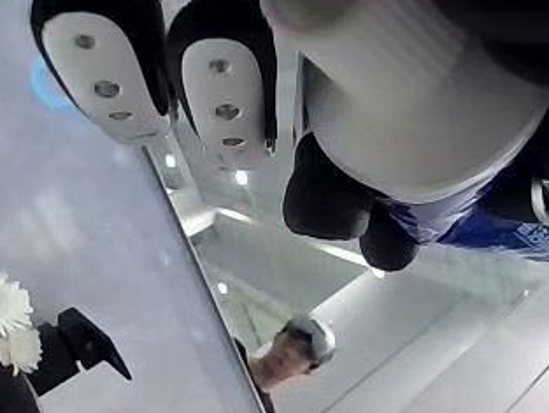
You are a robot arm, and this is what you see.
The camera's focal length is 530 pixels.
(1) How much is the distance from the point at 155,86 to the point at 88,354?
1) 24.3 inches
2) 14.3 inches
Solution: 2
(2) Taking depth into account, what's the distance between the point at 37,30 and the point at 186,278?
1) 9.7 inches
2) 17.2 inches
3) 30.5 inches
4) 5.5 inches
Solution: 2
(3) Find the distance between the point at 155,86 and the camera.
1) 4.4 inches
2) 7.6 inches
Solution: 1
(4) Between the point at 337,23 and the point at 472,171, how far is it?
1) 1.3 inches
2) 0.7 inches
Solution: 1
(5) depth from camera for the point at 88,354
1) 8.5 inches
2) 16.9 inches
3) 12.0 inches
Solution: 2
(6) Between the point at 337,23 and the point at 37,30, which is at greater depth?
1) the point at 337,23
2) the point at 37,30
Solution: 2
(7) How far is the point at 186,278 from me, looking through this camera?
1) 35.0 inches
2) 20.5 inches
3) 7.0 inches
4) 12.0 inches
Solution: 2
